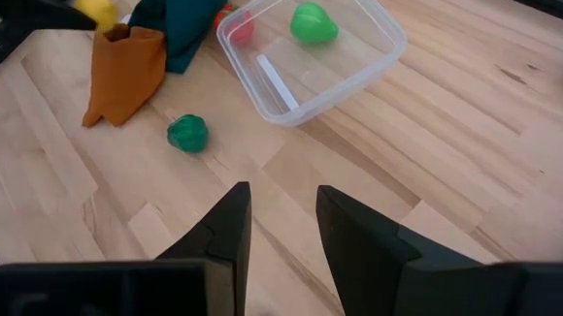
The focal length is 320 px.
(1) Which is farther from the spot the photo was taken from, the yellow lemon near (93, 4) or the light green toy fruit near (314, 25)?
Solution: the light green toy fruit
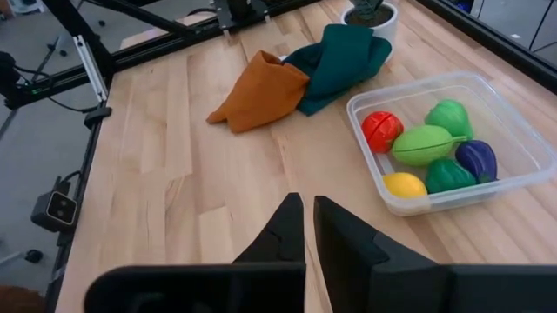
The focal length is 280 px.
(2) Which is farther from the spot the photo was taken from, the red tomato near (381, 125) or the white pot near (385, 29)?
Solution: the white pot
